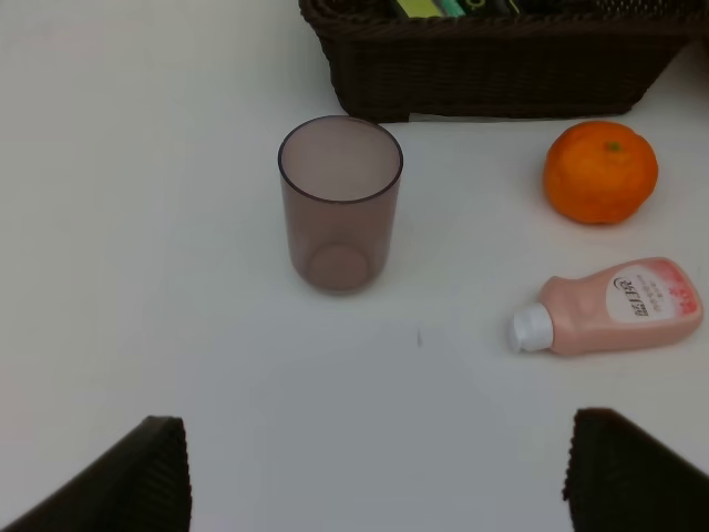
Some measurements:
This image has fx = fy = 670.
distance from camera to the mauve cup? -> 0.355m.
distance from camera to the pink bottle? -> 0.399m.
Tell me the width of the mauve cup in the real world. -> 0.064m.
Roughly how long would you say the mauve cup is? -> 0.112m.
How far is it from the pink bottle at x=615, y=319 over to the mauve cup at x=339, y=202? -> 0.180m.
